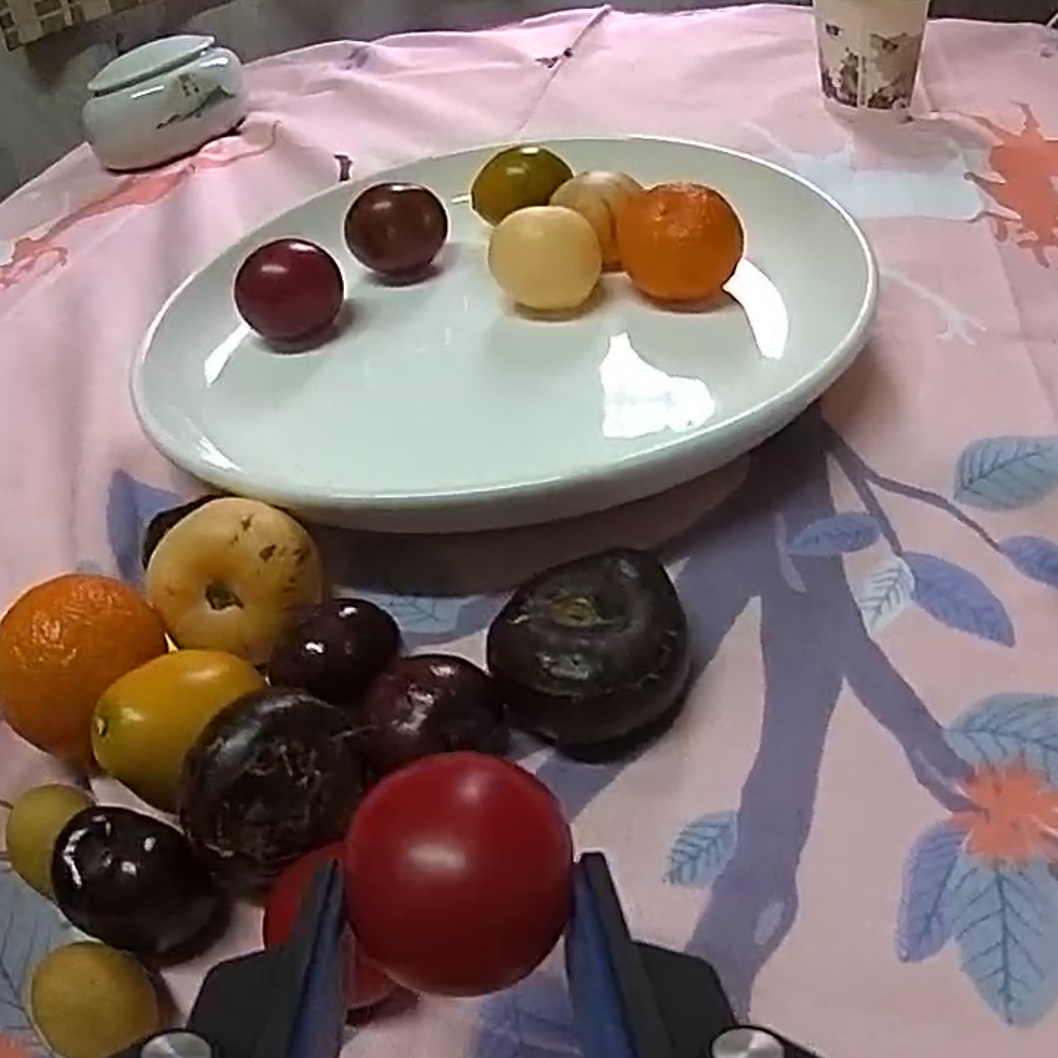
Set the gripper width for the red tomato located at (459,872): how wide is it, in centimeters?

2.8

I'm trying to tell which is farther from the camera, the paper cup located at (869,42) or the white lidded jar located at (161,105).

white lidded jar

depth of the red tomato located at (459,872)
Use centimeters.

10.6

